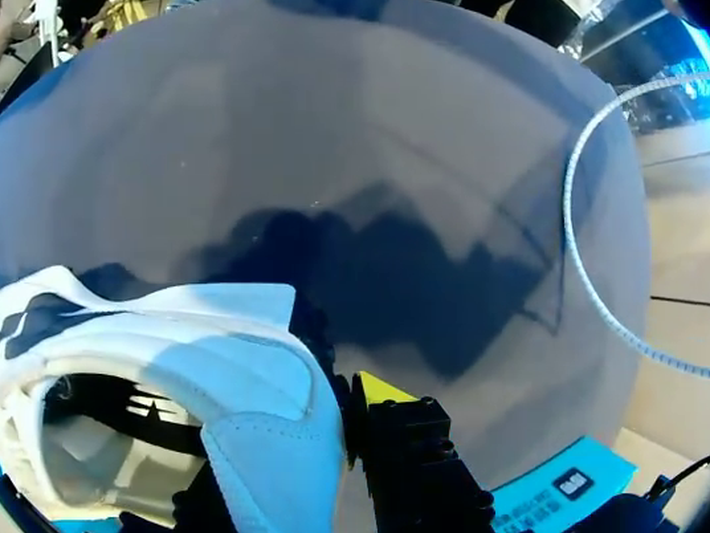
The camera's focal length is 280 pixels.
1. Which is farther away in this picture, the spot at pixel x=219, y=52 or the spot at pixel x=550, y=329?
the spot at pixel x=550, y=329
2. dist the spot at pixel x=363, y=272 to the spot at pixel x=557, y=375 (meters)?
approx. 0.28 m
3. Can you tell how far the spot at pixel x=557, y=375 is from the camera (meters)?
approx. 0.26 m
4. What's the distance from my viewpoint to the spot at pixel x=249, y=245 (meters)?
approx. 0.20 m
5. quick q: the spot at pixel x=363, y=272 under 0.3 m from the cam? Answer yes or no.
yes
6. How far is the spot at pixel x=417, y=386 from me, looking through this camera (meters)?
approx. 0.22 m
